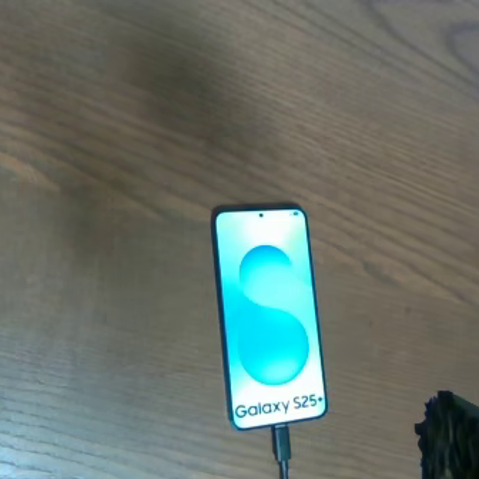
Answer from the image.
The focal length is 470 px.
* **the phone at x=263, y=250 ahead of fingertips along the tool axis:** 24 centimeters
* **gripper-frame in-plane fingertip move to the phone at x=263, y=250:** 5 centimeters right, 7 centimeters down
